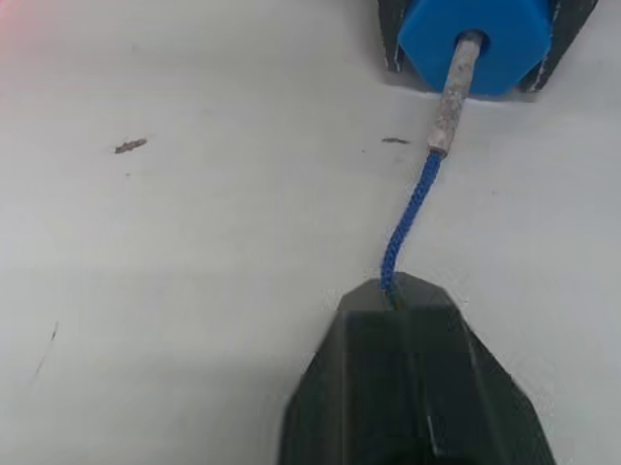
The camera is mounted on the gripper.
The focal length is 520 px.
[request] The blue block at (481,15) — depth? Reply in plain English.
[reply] The range from the camera to the blue block at (481,15) is 3.9 inches.
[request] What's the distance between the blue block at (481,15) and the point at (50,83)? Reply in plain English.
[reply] The segment joining the blue block at (481,15) and the point at (50,83) has a length of 4.3 inches.
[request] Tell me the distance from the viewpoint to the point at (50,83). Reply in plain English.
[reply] The picture puts the point at (50,83) at a depth of 5.6 inches.
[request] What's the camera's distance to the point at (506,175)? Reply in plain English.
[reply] From the lens, the point at (506,175) is about 4.4 inches away.
